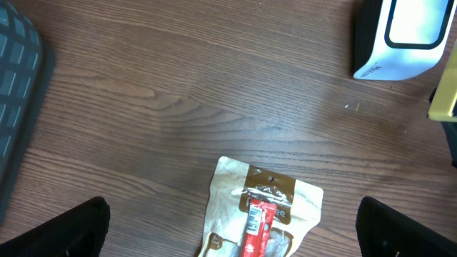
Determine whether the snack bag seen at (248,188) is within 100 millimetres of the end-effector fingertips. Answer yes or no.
no

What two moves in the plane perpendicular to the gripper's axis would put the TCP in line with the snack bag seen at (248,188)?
25 millimetres to the right and 137 millimetres down

